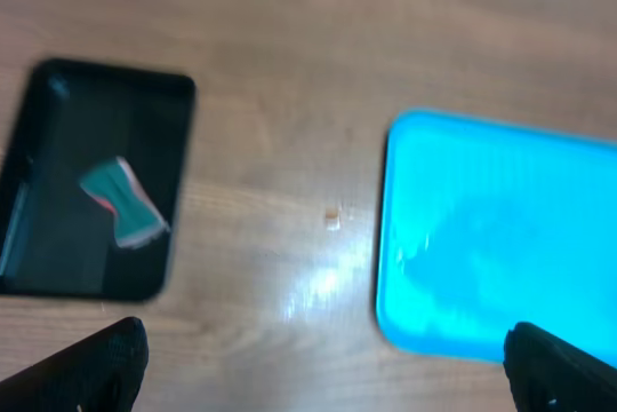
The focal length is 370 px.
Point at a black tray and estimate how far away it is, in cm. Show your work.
Position in the image: (103, 112)
Edge pixels: (64, 296), (100, 65)
Size in pixels = sqrt((100 - 64)**2 + (296 - 65)**2) = 234 px
Real size ~ 26.4 cm
Depth = focal length * real size / size in pixels = 370 * 26.4 / 234 = 41.7 cm
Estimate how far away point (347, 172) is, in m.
0.482
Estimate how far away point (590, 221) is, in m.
0.515
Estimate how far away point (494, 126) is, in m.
0.523
